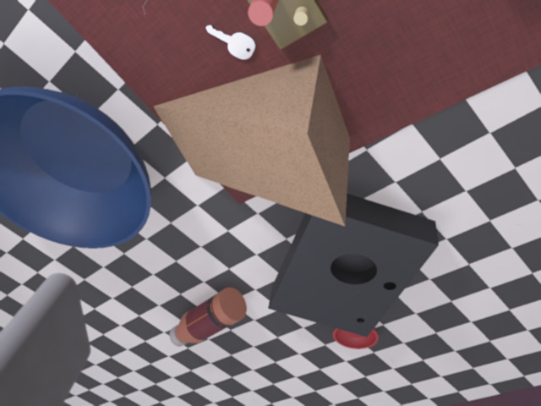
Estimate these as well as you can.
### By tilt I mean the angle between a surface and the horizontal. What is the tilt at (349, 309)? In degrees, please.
0 deg

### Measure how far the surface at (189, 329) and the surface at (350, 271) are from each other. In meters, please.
0.241m

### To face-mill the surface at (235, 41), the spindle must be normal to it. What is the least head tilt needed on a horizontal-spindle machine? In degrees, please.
89 deg

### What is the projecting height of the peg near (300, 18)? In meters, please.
0.011m

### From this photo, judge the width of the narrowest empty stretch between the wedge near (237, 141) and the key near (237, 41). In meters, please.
0.018m

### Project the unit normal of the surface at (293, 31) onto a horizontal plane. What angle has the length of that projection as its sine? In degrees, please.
0 deg

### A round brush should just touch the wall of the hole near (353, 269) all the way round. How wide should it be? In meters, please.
0.051m

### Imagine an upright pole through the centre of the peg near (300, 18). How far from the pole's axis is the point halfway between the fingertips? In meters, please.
0.082m

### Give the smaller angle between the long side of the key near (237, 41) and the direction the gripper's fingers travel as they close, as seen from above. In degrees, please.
29 deg

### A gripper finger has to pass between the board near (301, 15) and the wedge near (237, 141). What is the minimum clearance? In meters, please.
0.019m

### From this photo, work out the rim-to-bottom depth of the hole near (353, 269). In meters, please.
0.019m

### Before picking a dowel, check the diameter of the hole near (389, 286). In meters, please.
0.015m

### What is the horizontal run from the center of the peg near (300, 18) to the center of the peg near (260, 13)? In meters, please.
0.030m

